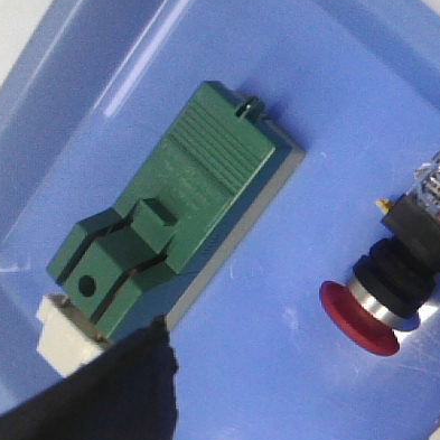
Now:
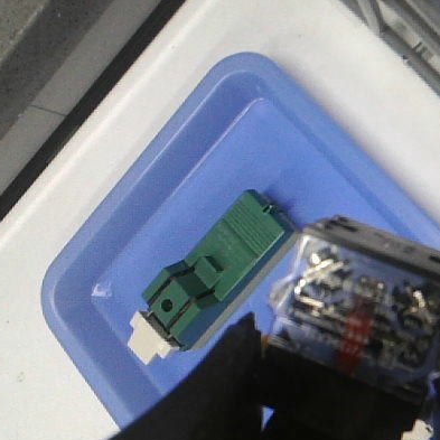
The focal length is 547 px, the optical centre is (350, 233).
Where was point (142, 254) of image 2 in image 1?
[61, 203]
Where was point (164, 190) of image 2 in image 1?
[79, 99]
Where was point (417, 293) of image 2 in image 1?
moved
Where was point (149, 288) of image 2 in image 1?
[56, 258]
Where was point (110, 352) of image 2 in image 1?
[27, 353]
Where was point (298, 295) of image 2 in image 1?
moved
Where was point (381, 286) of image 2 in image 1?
moved
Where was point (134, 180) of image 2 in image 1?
[25, 82]
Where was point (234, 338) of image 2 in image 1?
on the gripper
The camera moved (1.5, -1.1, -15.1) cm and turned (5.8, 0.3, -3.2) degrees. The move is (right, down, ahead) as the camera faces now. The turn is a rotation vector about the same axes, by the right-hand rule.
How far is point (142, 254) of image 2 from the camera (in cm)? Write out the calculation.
In image 1: (61, 203)
Lens distortion: small
With the camera's turn undone = (61, 203) rotated by (-5.8, -0.3, 3.2) degrees = (58, 242)
Disparity in x = 58 - 142 = -84 px
Pixels from centre = 58 - 350 = -292 px
Depth = (focal length * move right - pixels from centre * move ahead) / disparity = (547 * 1.5 - (-292) * (-15.1)) / (-84) = (820.5 - 4409.2) / (-84) = -3588.7 / (-84) = 42.7 cm
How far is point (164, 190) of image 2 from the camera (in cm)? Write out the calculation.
In image 1: (79, 99)
Lens distortion: small
With the camera's turn undone = (79, 99) rotated by (-5.8, -0.3, 3.2) degrees = (87, 142)
Disparity in x = 87 - 164 = -77 px
Pixels from centre = 87 - 350 = -263 px
Depth = (focal length * move right - pixels from centre * move ahead) / disparity = (547 * 1.5 - (-263) * (-15.1)) / (-77) = (820.5 - 3971.3) / (-77) = -3150.8 / (-77) = 40.9 cm
